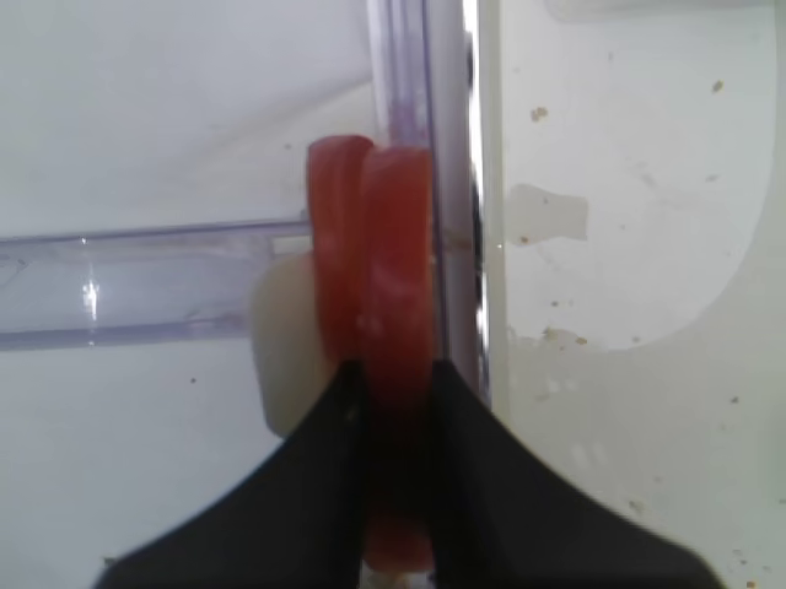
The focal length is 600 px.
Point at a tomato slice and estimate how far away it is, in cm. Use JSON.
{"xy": [337, 158], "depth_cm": 11.2}
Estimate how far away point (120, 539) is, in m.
0.21
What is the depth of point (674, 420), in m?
0.18
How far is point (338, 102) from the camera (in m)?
0.16
